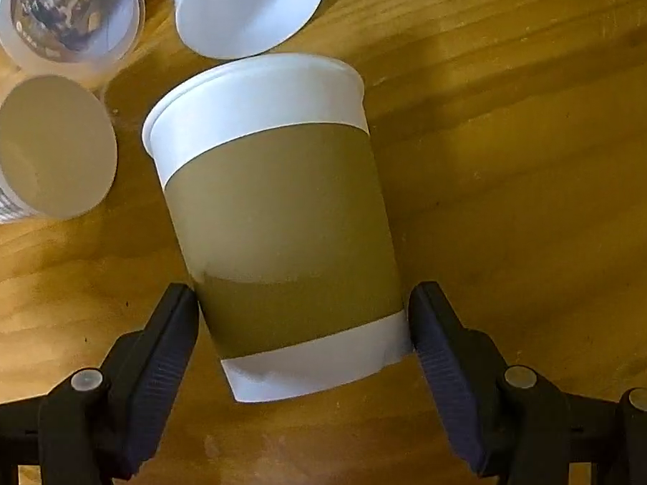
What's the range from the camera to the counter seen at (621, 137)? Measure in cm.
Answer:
~12.4 centimeters
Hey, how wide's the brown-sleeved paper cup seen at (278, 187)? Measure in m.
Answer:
~0.056 meters
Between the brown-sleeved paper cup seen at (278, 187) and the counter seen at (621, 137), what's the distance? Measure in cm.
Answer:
~11.8 centimeters
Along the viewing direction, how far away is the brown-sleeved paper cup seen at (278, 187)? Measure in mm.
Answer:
~105 millimeters
